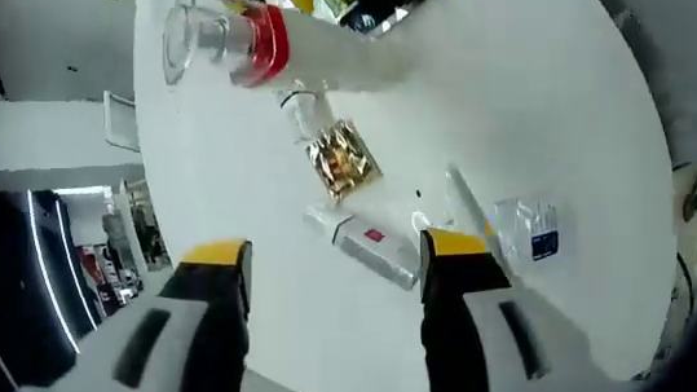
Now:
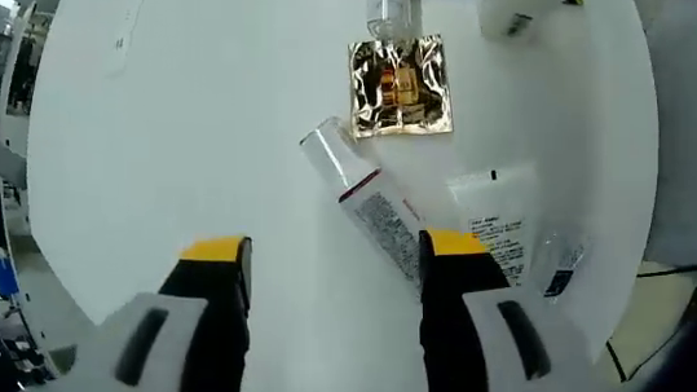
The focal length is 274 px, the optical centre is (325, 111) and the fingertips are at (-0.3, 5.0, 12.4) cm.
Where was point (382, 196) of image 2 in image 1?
[347, 236]
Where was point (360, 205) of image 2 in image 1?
[341, 244]
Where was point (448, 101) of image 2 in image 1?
[368, 155]
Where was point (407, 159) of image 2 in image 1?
[366, 203]
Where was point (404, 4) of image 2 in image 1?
[314, 109]
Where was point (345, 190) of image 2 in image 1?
[332, 237]
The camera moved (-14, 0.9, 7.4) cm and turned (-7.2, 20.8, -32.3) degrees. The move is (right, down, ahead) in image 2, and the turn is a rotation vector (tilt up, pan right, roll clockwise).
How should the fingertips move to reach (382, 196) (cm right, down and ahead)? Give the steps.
In image 1: (347, 236)
Lens distortion: small
Corrected for the turn = (347, 236) rotated by (7.2, -20.8, 32.3) degrees = (187, 170)
Shift in x = 187 − 382 = -195 px
Pixels from centre = 187 − 325 = -138 px
Depth = (focal length × move right − pixels from centre × move ahead) / shift = (274 × (-14) − (-138) × 7.4) / (-195) = (-3836 − (-1021.2)) / (-195) = -2814.8 / (-195) = 14.4 cm
Right of the camera ≈ 3.2 cm
Down from the camera ≈ 4.7 cm
Offset = (right, down, depth) − fingertips = (3.2, 4.7, 14.4) − (-0.3, 5.0, 12.4) = (3.5, -0.3, 2.0) cm
Between the fingers? no
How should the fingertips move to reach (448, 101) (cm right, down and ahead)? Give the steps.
In image 1: (368, 155)
Lens distortion: small
Corrected for the turn = (368, 155) rotated by (7.2, -20.8, 32.3) degrees = (251, 111)
Shift in x = 251 − 448 = -197 px
Pixels from centre = 251 − 325 = -74 px
Depth = (focal length × move right − pixels from centre × move ahead) / shift = (274 × (-14) − (-74) × 7.4) / (-197) = (-3836 − (-547.6)) / (-197) = -3288.4 / (-197) = 16.7 cm
Right of the camera ≈ 8.0 cm
Down from the camera ≈ -0.6 cm
Offset = (right, down, depth) − fingertips = (8.0, -0.6, 16.7) − (-0.3, 5.0, 12.4) = (8.3, -5.6, 4.3) cm
Between the fingers? no
